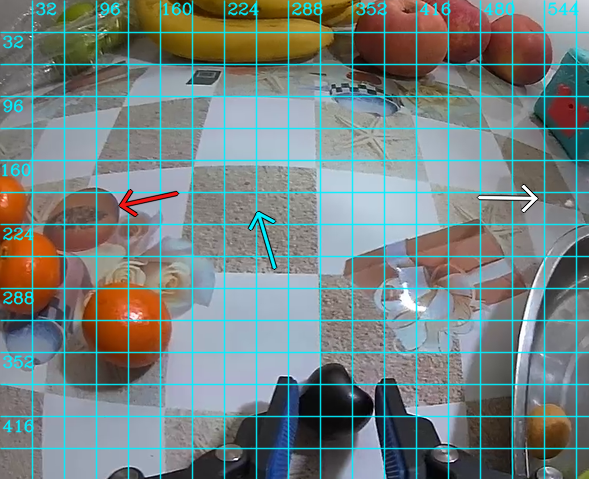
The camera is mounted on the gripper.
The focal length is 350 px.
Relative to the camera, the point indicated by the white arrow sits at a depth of 19.6 centimeters.
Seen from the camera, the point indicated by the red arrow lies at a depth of 17.2 centimeters.
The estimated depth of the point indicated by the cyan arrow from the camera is 17.2 centimeters.
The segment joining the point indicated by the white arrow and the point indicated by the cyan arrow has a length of 18.2 centimeters.
